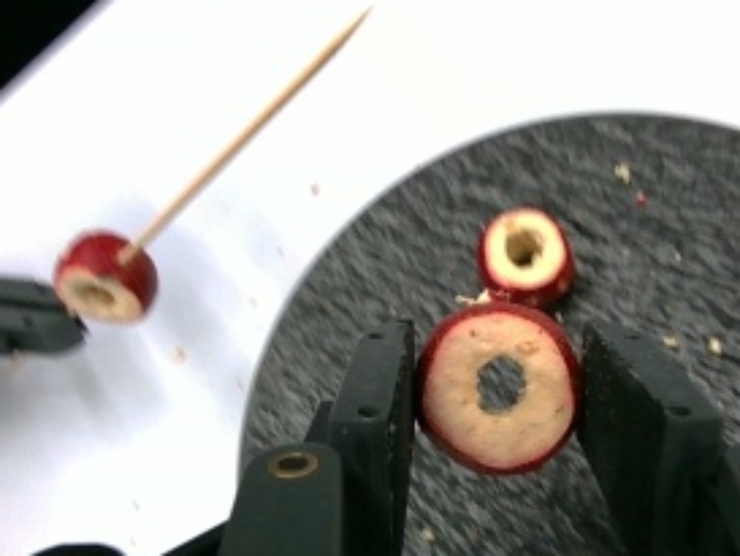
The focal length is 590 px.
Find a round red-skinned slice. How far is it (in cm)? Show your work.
Location: (104, 291)
Endpoints: (105, 231), (105, 321)
Size in the image = 321 - 231 = 90 px
Actual size ~ 2.9 cm
Depth = focal length * actual size / size in the image = 590 * 2.9 / 90 = 19.0 cm
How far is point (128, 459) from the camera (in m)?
0.24
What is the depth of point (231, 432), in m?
0.23
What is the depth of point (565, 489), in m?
0.17
